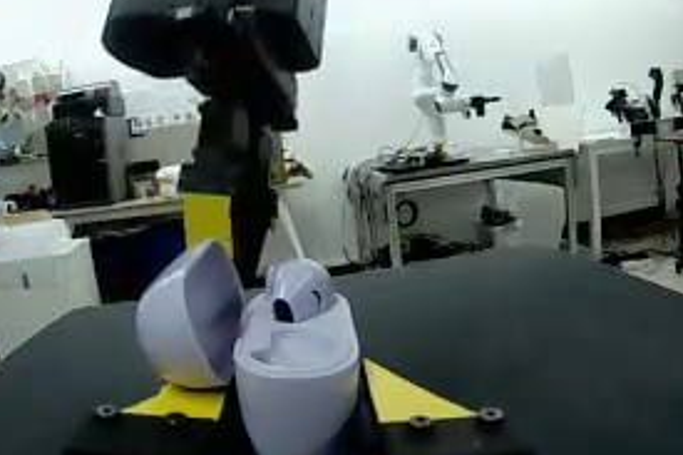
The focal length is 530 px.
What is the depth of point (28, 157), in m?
3.01
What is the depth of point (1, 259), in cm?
189.3
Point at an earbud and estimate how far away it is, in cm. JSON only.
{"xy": [301, 294], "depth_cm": 11.4}
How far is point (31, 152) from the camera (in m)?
3.02
